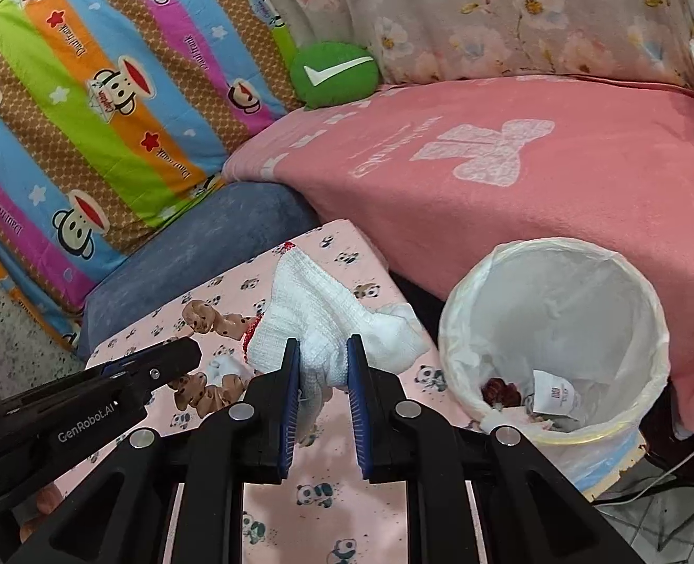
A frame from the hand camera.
Of point (165, 76) and point (339, 375), nearest the camera position is point (339, 375).
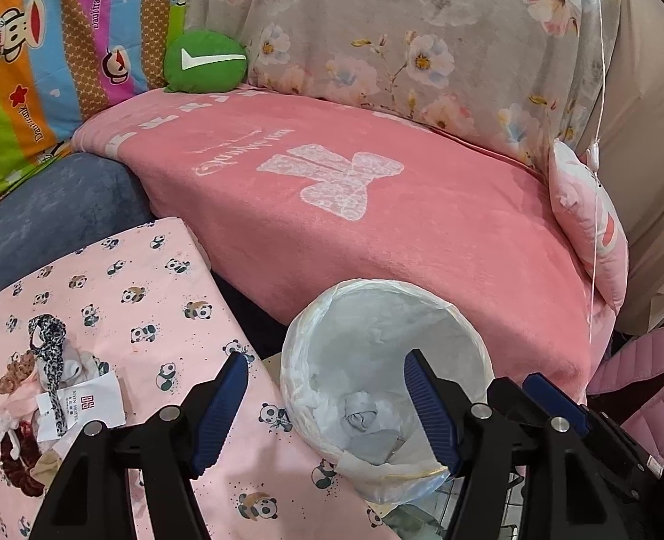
Of point (260, 221) and point (138, 153), nearest the camera position is point (260, 221).
